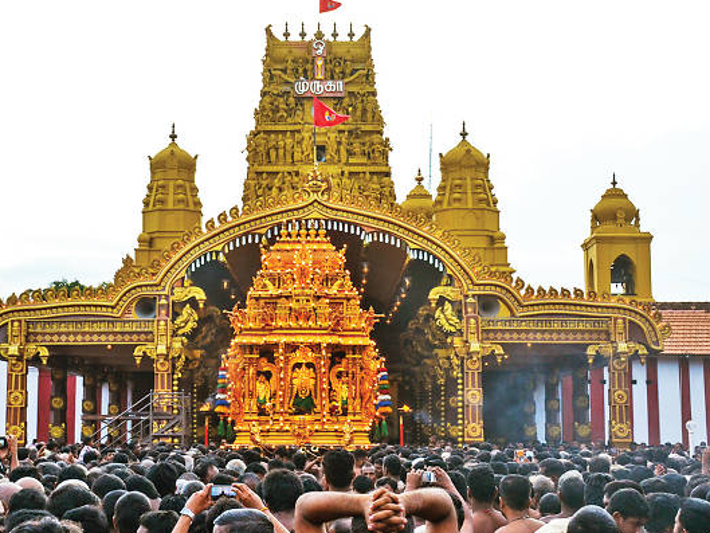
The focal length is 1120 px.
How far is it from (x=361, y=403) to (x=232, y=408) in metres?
3.03

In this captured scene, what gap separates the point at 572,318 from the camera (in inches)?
1055

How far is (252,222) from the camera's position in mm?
26196

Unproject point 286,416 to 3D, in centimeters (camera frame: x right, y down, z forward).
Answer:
(-158, 347, 2596)

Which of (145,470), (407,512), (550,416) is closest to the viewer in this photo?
(407,512)

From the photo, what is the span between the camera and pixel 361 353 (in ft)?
87.2

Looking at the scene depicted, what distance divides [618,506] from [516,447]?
15423mm

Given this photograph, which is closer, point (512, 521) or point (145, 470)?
point (512, 521)

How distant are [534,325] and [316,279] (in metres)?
5.25

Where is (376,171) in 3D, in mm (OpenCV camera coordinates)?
(749, -3339, 39480)

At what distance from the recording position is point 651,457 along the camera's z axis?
16586 mm

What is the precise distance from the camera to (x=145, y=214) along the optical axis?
39.2 m

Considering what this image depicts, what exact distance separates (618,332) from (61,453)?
548 inches

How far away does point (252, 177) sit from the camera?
39338mm

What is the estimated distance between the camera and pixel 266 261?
2659 cm

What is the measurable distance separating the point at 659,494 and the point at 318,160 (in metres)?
32.6

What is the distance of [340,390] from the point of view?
2636 cm

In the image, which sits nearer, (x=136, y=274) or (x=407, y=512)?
(x=407, y=512)

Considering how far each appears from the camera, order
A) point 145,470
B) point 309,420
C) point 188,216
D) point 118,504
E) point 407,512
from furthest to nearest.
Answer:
point 188,216 → point 309,420 → point 145,470 → point 118,504 → point 407,512

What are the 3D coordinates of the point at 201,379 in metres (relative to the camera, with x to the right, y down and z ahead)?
(-4.37, 3.22, 31.99)

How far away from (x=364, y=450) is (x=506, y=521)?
12676 millimetres

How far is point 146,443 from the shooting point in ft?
80.6

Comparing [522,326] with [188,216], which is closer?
[522,326]
